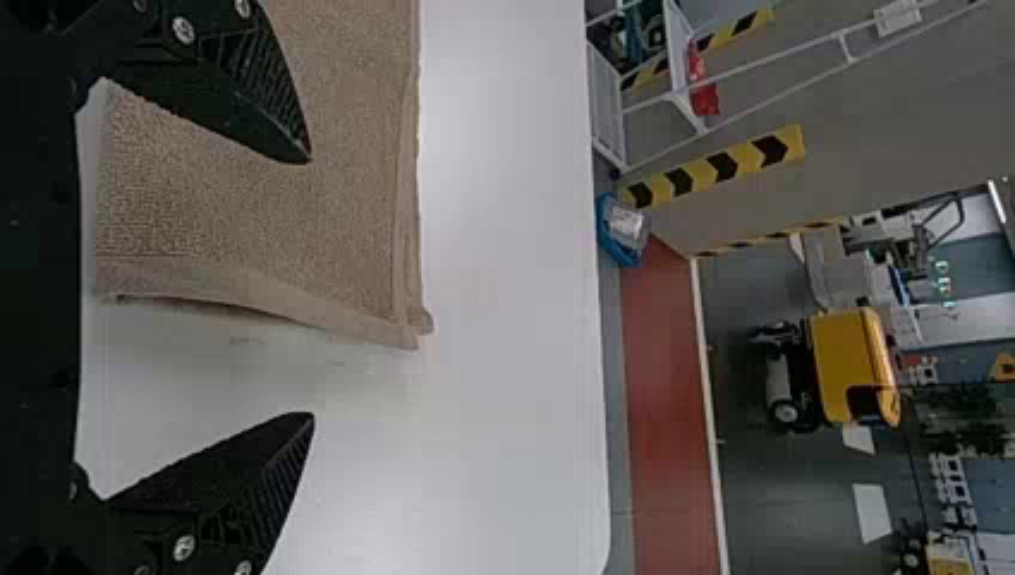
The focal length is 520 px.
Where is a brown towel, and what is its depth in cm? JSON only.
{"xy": [240, 231], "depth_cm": 23.6}
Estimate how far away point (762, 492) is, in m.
3.194
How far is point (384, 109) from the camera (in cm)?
33.0
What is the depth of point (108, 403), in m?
0.202
